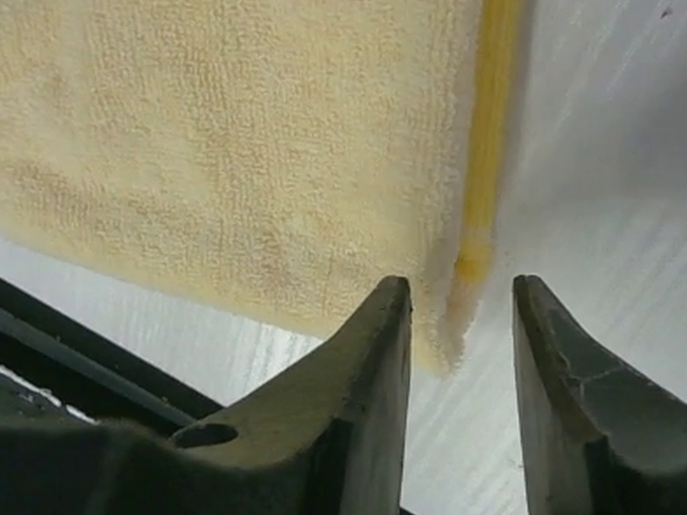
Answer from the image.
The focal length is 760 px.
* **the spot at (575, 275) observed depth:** 16.5 centimetres.
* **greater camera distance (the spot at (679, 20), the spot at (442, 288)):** The spot at (442, 288).
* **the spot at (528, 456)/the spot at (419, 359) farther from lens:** The spot at (419, 359).
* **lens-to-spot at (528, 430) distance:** 12.5 centimetres.
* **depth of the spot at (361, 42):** 15.0 centimetres.
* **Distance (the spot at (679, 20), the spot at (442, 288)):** 7.8 centimetres.
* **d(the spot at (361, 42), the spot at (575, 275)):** 6.9 centimetres.
